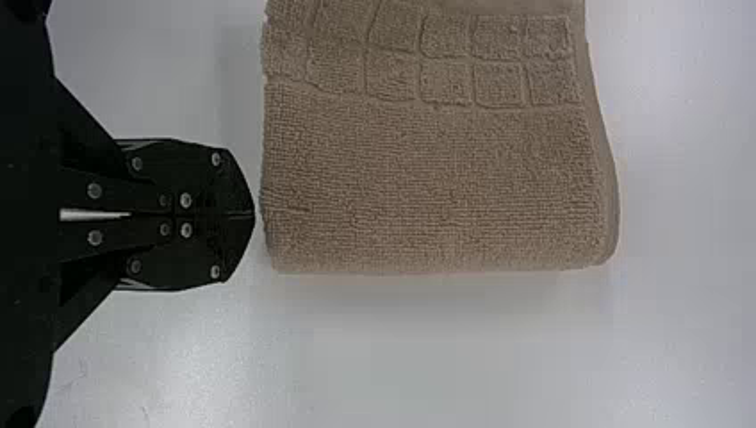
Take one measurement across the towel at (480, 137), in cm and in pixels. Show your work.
Actual size ≈ 17.8 cm
Edges: (264, 137), (605, 137)
Apparent size = 605 - 264 = 341 px
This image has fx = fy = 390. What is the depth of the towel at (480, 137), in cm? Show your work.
Depth = focal length × actual size / apparent size = 390 × 17.8 / 341 = 20.4 cm
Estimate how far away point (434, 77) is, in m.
0.21
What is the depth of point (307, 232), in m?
0.19
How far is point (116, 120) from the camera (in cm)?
23.3
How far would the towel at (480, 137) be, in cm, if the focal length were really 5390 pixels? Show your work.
Depth = focal length × actual size / apparent size = 5390 × 17.8 / 341 = 281.4 cm
